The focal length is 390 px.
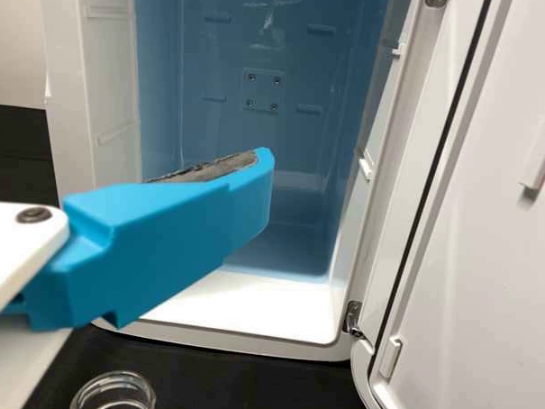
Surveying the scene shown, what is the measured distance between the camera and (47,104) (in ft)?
0.939

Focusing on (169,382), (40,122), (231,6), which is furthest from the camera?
(40,122)

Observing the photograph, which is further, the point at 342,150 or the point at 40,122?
the point at 40,122

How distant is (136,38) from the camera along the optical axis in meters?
0.339

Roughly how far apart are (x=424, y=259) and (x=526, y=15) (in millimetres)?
143

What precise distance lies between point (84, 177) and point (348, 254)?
0.735ft

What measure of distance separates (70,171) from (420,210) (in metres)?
0.258

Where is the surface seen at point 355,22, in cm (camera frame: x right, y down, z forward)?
(8.9, -19.5, 42.5)

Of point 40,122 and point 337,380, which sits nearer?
point 337,380

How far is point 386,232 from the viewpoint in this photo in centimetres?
28.6

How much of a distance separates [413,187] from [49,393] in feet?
1.039

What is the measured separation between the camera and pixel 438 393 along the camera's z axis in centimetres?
25.1

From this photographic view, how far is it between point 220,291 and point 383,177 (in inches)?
7.97

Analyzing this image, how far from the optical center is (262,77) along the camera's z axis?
455mm

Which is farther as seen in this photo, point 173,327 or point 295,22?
point 295,22

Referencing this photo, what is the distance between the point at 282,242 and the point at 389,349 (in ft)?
0.710

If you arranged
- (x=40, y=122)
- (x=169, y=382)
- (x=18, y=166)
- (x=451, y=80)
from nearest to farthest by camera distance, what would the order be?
(x=451, y=80), (x=169, y=382), (x=18, y=166), (x=40, y=122)

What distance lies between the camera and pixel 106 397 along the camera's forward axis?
0.640 ft

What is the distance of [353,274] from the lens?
1.048 ft

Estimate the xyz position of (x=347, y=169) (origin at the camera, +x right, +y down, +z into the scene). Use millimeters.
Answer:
(74, -35, 391)

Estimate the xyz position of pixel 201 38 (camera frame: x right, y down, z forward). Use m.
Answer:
(-0.079, -0.185, 0.439)

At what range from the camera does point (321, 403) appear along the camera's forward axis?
12.81 inches

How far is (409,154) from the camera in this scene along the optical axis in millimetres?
259
